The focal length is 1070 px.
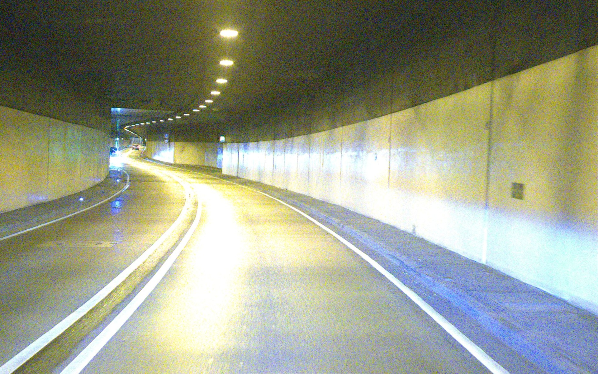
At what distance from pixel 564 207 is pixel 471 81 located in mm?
5801

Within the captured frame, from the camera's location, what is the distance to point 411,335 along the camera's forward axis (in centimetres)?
973

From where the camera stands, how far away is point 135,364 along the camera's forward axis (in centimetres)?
824

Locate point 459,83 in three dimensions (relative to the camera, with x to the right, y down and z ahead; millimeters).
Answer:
(2807, -1704, 18411)

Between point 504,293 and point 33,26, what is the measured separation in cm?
1819

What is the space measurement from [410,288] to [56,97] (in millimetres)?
22676

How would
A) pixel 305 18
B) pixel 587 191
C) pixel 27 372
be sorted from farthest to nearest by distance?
pixel 305 18
pixel 587 191
pixel 27 372

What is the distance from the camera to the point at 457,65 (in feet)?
61.1

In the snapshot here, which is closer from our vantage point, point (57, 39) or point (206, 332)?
point (206, 332)

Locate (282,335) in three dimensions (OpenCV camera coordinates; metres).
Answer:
(-0.13, 1.38, 9.75)

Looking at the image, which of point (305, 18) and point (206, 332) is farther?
point (305, 18)

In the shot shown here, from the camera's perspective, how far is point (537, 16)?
1343 centimetres

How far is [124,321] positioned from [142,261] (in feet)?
20.3

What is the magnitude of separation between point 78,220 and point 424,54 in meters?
10.5

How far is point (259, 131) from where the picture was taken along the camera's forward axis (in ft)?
242

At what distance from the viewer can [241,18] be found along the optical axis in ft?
81.3

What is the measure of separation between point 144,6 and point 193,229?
5095mm

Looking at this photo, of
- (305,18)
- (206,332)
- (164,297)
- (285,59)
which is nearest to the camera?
(206,332)

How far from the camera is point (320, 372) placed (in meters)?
7.93

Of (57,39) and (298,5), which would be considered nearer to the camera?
(298,5)

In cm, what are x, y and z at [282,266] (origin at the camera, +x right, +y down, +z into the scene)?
(-22, 124, 1596)

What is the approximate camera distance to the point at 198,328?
33.0 feet

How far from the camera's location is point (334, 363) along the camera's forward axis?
8.43 metres
